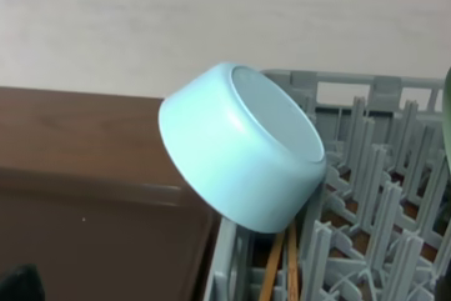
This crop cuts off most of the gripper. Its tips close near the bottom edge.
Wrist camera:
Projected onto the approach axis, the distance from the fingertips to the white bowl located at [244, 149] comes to 123 millimetres.
